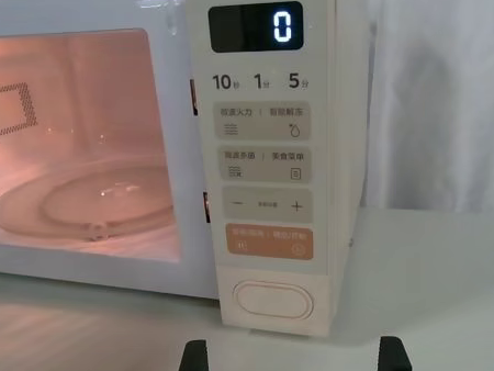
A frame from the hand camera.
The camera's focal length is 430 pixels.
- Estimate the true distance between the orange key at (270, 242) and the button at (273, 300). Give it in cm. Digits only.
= 4.7
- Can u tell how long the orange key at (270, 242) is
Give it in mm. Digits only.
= 58
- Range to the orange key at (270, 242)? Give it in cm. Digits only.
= 28.5
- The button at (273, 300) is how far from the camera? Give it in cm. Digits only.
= 30.5
